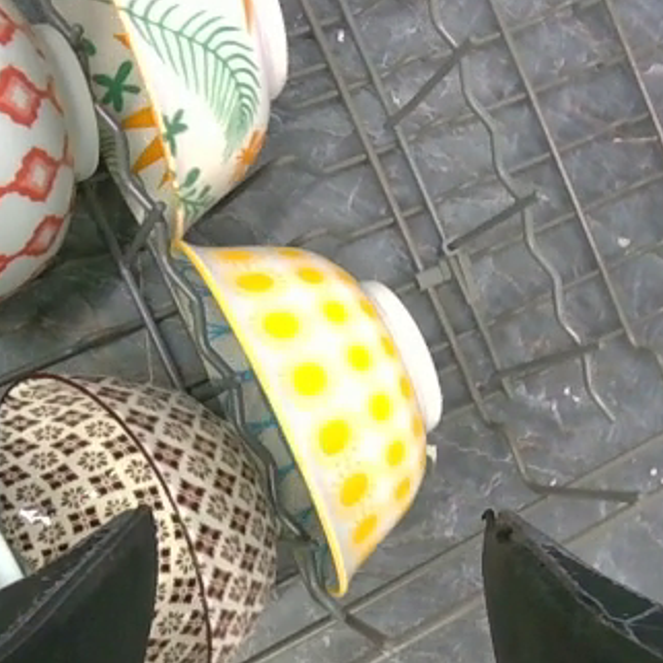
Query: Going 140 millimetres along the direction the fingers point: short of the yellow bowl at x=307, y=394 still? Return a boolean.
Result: false
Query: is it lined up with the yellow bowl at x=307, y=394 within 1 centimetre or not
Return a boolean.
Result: false
